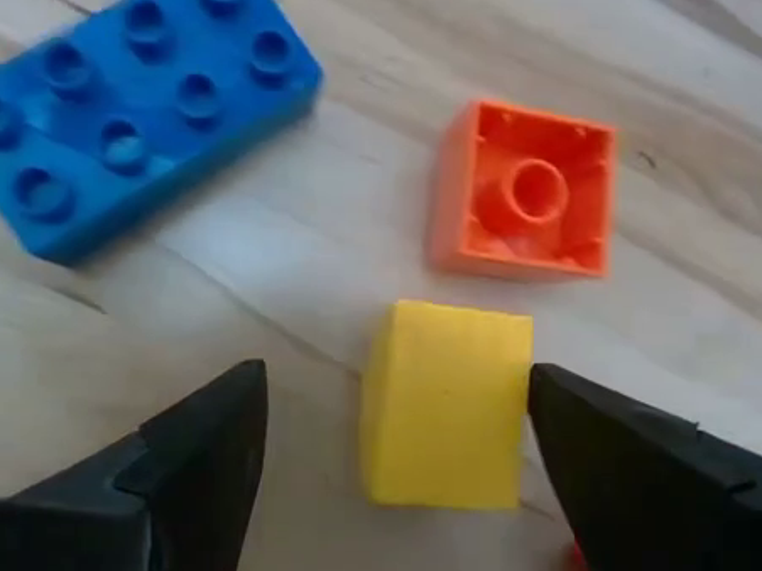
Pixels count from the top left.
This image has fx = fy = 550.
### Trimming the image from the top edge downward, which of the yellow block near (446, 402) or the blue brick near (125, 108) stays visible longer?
the yellow block

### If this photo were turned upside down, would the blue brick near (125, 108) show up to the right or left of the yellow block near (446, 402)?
right

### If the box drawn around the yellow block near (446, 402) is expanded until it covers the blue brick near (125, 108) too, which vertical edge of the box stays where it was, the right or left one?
right

